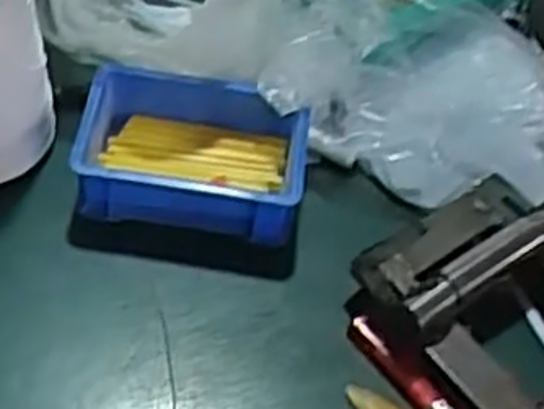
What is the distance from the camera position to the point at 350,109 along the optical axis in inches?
27.71

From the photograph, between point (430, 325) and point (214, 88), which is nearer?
point (430, 325)

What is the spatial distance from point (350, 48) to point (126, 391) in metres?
0.269

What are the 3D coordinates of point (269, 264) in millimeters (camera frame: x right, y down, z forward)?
(-2, 38, 666)

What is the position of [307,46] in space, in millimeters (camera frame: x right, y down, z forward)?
(23, -104, 681)

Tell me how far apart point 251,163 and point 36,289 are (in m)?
0.162

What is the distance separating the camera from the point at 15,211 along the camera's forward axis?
670 millimetres

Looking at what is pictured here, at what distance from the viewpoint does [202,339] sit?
63.8cm

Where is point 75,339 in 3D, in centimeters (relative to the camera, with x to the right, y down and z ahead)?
(-12.0, 8.3, 63.2)

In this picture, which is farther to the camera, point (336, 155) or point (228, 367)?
point (336, 155)

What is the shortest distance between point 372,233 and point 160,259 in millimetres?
139

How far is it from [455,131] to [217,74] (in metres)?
0.163

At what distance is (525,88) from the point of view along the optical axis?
0.716 meters

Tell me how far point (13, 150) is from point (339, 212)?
0.726 feet

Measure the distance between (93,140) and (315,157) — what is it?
0.151m

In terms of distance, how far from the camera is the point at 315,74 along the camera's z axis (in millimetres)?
678

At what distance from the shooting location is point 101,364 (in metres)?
0.623

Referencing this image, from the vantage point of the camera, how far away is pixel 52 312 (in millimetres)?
642

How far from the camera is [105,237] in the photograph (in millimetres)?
666

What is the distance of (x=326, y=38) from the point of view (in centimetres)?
68.9
